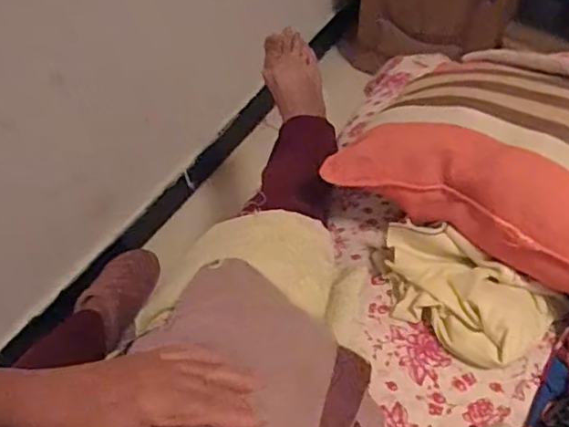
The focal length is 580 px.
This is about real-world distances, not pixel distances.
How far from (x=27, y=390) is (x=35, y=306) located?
0.789 meters

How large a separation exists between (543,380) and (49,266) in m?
0.833

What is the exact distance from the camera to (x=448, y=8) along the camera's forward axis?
1.396 metres

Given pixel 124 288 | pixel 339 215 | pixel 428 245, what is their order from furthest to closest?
pixel 124 288 → pixel 339 215 → pixel 428 245

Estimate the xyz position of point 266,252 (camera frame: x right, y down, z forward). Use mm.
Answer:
(-18, 39, 591)

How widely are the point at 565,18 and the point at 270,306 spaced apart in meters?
1.198

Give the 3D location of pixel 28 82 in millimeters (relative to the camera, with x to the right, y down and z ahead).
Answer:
(-313, -161, 738)

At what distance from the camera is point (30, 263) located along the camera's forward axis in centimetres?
104.1

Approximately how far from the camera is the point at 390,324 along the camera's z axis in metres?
0.632

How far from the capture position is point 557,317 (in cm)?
62.0

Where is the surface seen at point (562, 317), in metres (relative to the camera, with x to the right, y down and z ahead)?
(0.302, 0.113, 0.619)

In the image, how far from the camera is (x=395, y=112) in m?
0.656

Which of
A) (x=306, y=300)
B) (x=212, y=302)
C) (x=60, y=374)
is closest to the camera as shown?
(x=60, y=374)

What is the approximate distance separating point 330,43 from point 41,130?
1.026 meters

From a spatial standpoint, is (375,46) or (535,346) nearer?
(535,346)

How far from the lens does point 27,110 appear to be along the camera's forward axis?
788mm

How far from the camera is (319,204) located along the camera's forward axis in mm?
747

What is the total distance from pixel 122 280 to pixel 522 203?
30.19 inches

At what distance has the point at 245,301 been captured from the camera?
0.486 meters

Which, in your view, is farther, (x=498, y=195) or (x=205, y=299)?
(x=498, y=195)

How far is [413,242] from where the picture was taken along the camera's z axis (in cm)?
64.5

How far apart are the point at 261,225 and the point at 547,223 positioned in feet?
0.961

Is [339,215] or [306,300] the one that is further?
[339,215]
